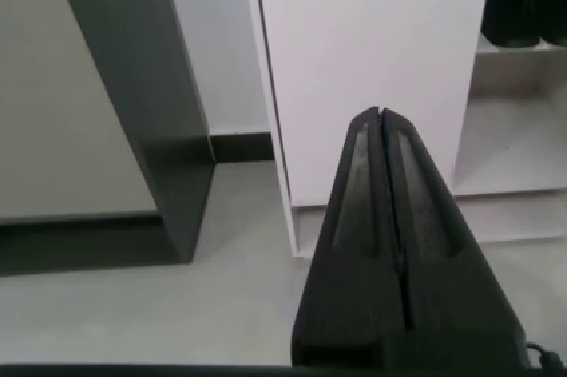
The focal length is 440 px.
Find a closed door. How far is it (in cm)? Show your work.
Position in the image: (373, 16)
Edges: (270, 50), (474, 50)
Size in pixels = 474 − 270 = 204 px
Actual size ≈ 22.5 cm
Distance = focal length × actual size ÷ size in pixels = 440 × 22.5 ÷ 204 = 48.5 cm
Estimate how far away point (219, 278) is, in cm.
67.8
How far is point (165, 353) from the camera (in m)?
0.601
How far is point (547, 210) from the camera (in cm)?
73.7
